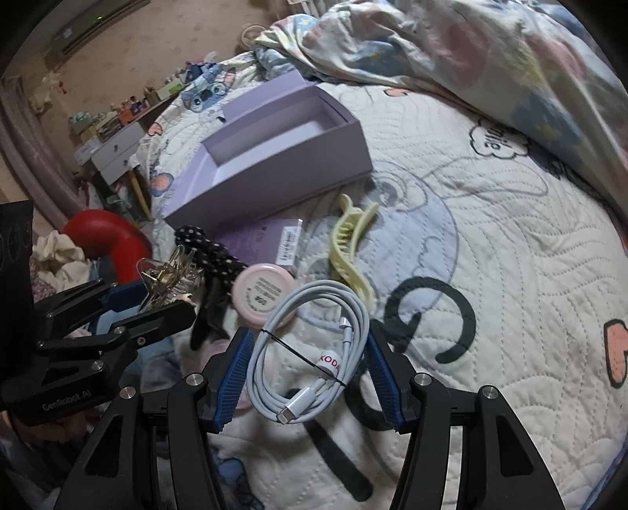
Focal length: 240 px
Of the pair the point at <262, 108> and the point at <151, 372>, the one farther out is the point at <262, 108>.
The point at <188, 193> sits 281 mm from the camera.
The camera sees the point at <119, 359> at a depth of 82 mm.
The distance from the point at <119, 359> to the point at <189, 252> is 122 mm.
